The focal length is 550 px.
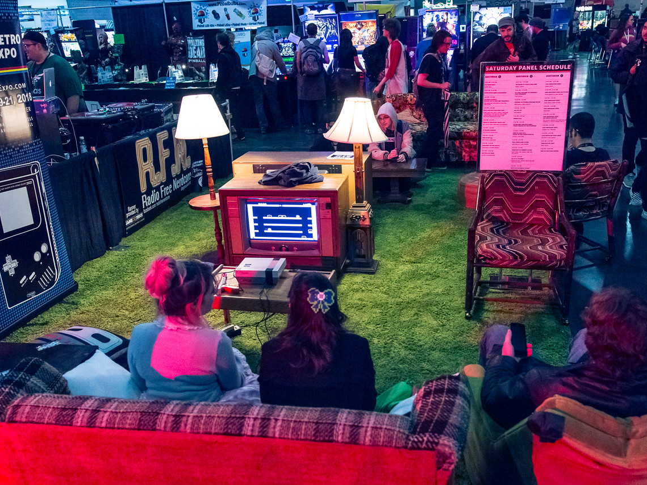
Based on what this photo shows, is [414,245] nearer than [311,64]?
Yes

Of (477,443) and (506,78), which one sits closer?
(477,443)

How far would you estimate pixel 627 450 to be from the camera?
1534 millimetres

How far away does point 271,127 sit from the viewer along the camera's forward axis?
36.4 feet

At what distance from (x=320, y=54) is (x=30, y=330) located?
7.44m

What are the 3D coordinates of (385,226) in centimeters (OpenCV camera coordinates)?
(68, -17, 603)

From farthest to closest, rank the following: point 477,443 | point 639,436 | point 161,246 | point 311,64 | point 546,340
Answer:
point 311,64
point 161,246
point 546,340
point 477,443
point 639,436

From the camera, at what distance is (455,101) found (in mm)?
8091

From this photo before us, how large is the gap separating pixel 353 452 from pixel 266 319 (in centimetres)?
278

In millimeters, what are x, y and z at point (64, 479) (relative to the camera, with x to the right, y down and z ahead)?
(-807, 739, 1721)

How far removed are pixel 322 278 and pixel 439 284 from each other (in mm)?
2497

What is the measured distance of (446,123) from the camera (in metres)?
8.01

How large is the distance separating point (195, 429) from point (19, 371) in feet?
2.42

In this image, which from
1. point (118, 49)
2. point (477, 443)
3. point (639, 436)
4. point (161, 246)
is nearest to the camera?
point (639, 436)

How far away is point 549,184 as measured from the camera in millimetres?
4240

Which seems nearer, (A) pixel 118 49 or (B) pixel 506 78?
(B) pixel 506 78

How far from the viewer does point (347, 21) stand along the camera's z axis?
42.5 feet

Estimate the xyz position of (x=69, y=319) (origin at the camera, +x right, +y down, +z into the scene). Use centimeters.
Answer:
(-202, 61, 439)

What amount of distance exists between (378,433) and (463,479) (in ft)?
4.71

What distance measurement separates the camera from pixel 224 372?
8.18 ft

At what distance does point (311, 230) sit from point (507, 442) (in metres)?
2.86

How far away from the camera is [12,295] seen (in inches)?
167

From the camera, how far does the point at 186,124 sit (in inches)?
188
